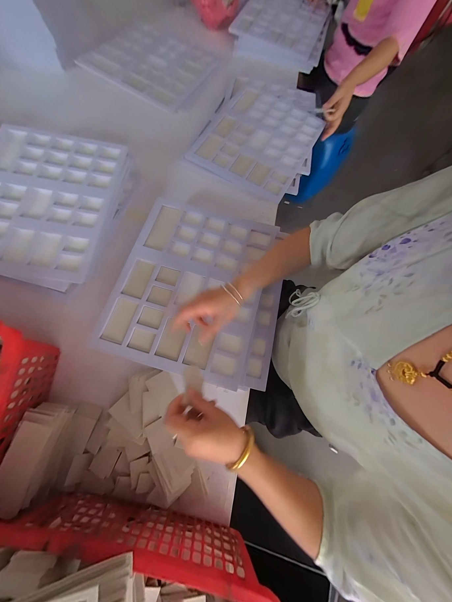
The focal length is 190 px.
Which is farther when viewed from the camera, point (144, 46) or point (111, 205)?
point (144, 46)

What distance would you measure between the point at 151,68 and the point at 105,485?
1388mm

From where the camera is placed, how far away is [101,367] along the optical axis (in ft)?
1.670

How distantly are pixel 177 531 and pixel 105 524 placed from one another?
0.415 feet

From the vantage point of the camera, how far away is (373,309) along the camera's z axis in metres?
0.225

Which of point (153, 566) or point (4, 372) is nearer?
point (153, 566)

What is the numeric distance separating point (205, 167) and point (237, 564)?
940 millimetres

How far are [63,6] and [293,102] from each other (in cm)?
86.4

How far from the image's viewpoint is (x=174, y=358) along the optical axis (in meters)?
0.429

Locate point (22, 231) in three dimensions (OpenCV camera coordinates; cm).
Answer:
(-50.2, -17.1, 46.8)

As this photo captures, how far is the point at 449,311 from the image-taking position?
6.53 inches

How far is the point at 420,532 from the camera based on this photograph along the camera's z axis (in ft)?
0.609

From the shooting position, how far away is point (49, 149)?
20.92 inches

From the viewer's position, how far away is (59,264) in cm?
45.5

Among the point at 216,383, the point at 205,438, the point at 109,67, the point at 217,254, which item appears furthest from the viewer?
the point at 109,67

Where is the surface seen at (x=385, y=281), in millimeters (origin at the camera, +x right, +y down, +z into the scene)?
(186, -23, 222)

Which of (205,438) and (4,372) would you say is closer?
(205,438)

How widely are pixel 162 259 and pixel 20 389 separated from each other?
15.15 inches

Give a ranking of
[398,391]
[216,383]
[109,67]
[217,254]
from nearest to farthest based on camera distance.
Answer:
[398,391] → [216,383] → [217,254] → [109,67]

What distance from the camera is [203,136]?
2.113 ft

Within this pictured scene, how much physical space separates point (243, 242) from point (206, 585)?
24.07 inches

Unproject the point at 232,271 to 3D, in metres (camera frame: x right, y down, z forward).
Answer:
(0.017, -0.076, 0.494)

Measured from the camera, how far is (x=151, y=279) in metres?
0.472
